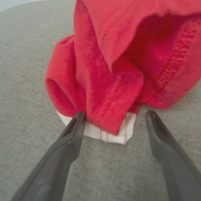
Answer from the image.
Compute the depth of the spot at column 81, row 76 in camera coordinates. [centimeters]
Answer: About 10 cm
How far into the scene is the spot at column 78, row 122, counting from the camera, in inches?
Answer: About 4 in
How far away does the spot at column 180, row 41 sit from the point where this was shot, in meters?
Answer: About 0.07 m
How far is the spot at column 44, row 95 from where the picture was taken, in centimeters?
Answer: About 15 cm
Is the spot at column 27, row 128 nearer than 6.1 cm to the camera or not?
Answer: No
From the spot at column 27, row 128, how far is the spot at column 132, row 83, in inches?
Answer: About 4 in
